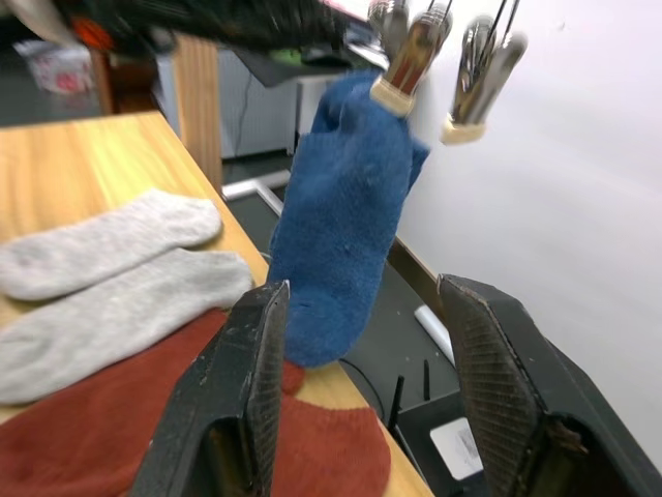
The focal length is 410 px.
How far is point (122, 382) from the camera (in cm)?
24.3
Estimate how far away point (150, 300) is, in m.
0.29
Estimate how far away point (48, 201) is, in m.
0.37
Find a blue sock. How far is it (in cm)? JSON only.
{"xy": [359, 159], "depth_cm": 20.9}
